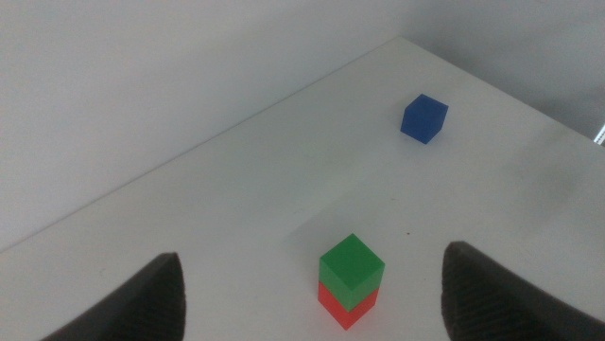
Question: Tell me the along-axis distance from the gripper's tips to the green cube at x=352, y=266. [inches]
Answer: about 10.6 inches

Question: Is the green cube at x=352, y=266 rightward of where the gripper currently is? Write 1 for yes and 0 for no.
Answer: 1

